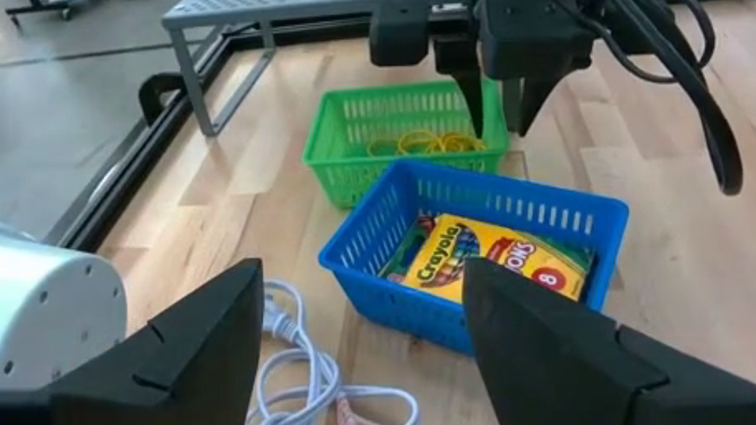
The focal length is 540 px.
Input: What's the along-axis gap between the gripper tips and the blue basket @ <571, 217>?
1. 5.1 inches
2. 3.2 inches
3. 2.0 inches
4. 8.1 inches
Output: 4
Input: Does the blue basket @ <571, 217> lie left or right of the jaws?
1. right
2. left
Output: 1
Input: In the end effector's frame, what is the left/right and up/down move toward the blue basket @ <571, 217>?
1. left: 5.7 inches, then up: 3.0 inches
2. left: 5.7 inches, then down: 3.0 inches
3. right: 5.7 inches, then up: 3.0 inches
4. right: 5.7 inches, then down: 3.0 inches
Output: 4
